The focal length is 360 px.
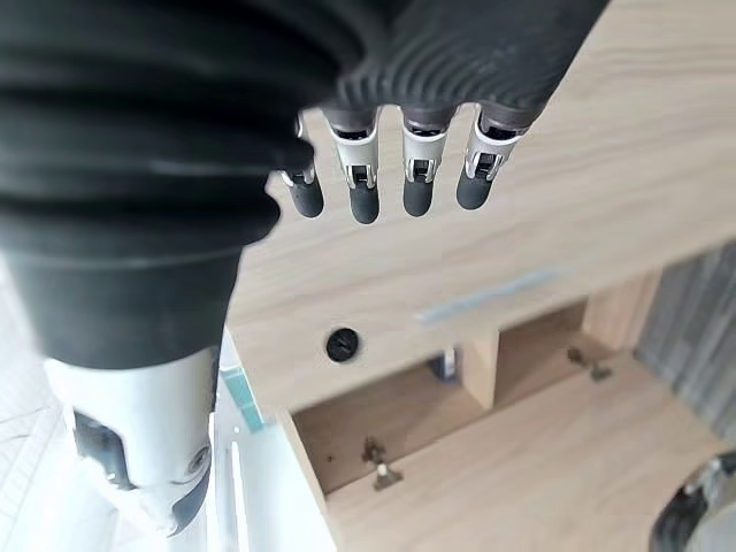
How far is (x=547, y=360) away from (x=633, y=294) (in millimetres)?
225

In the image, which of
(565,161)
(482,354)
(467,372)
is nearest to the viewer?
(565,161)

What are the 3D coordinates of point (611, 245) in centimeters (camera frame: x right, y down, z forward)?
(43.2, -7.9, 59.8)

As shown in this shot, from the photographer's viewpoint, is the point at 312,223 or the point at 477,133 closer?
the point at 477,133

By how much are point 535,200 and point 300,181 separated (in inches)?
17.86

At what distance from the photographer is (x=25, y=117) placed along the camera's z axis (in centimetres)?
5.3

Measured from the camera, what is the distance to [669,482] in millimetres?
664

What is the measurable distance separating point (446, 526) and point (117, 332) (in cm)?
69.7

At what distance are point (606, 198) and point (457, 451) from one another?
508 mm

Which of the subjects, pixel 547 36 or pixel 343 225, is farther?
pixel 343 225

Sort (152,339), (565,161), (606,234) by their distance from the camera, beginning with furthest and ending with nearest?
(606,234), (565,161), (152,339)

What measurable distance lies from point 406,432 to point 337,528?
0.691 feet

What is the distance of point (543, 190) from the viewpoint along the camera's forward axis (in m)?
0.504

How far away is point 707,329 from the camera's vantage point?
2.357 feet

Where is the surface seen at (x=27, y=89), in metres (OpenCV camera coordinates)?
(-0.046, -0.029, 0.051)

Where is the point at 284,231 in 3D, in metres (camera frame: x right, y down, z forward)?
(-0.071, -0.068, 0.398)

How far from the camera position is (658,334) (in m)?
0.814

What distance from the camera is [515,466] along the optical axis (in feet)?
2.238

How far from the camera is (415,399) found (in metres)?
0.776

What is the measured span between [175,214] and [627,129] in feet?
2.166

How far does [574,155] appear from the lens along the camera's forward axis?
1.629 feet

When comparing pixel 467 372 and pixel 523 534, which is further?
pixel 467 372

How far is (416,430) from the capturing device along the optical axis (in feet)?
2.394
